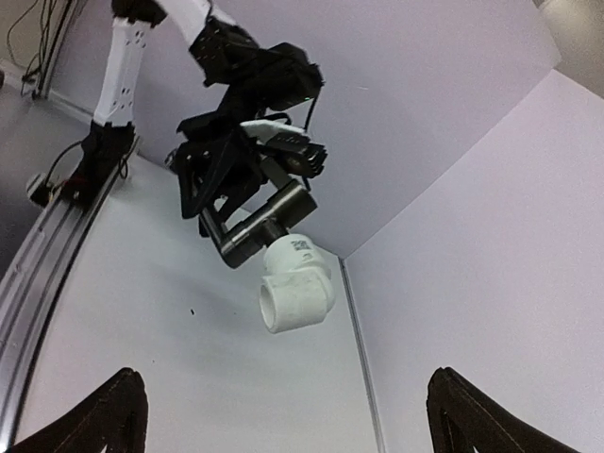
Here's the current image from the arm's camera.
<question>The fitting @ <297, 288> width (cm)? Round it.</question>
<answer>4</answer>
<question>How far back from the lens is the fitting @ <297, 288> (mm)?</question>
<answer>187</answer>
